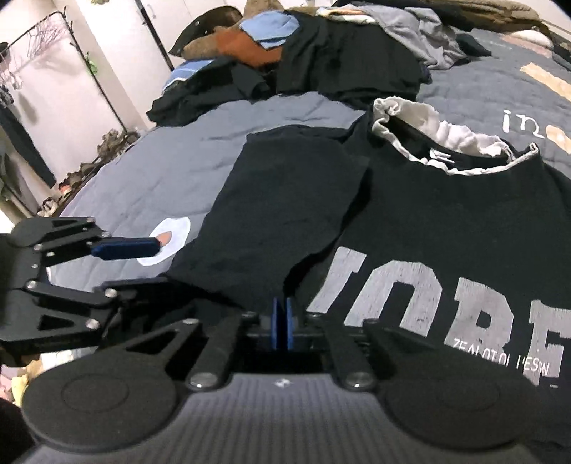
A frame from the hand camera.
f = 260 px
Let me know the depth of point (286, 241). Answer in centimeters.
21.2cm.

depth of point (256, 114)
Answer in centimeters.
40.7cm or so.

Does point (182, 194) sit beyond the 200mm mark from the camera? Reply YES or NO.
YES

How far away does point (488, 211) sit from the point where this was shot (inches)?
6.7in, roughly.

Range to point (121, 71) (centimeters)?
Close to 129.1cm.

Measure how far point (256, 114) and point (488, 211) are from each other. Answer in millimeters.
It's about 369mm.

